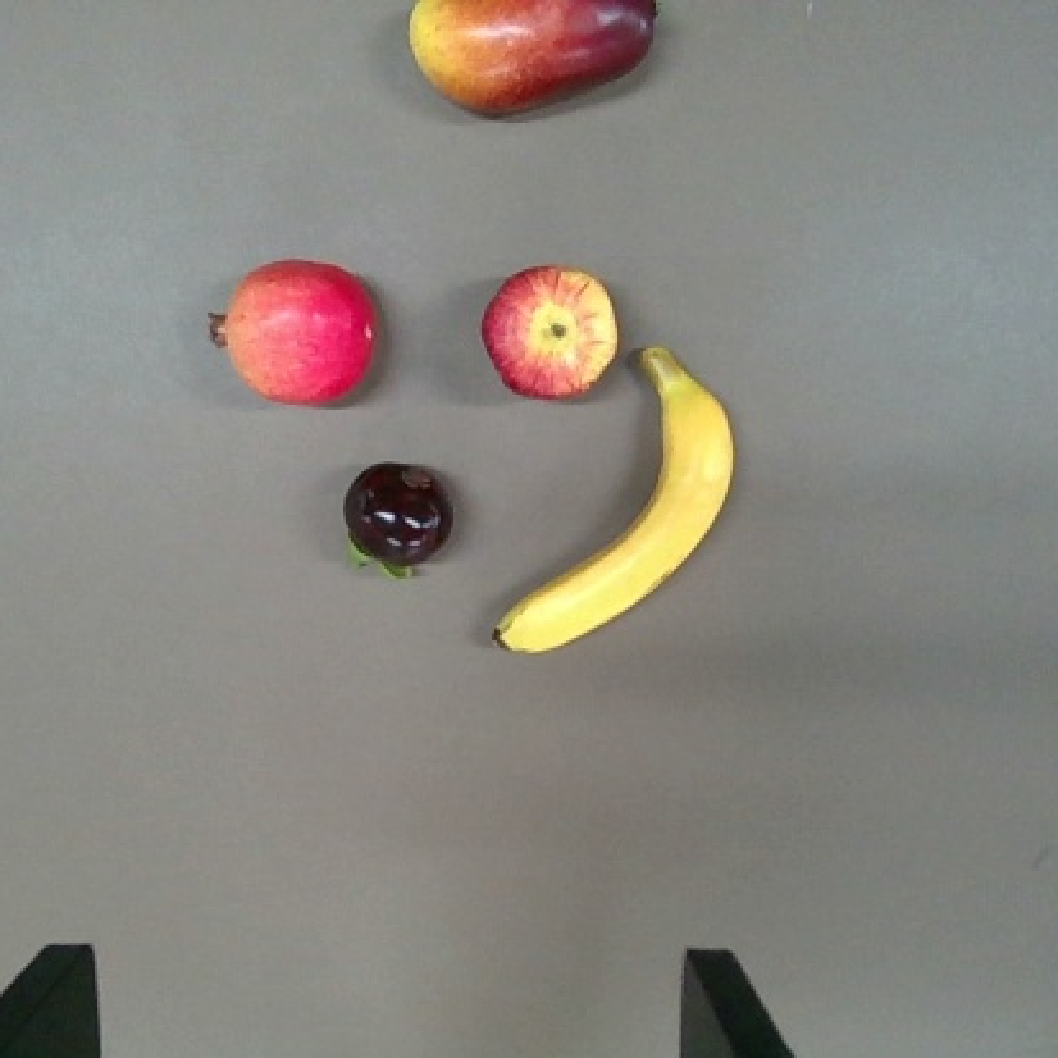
After releasing the banana, which way in the camera image should the wrist move to get to the red-and-yellow mango-like fruit at (498, 57), right or left?
=> left
If I want a cropped picture showing the red-and-yellow mango-like fruit at (498, 57) without the uniformly red round fruit at (298, 321), should I cut from the left or right side?
=> left
Which way should I slide the crop box to centre the uniformly red round fruit at (298, 321), right or left?
=> left
Turn the image a quarter turn anticlockwise: which of the red-and-yellow mango-like fruit at (498, 57) or the red-and-yellow apple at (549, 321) is then nearer the right-hand edge?
=> the red-and-yellow apple
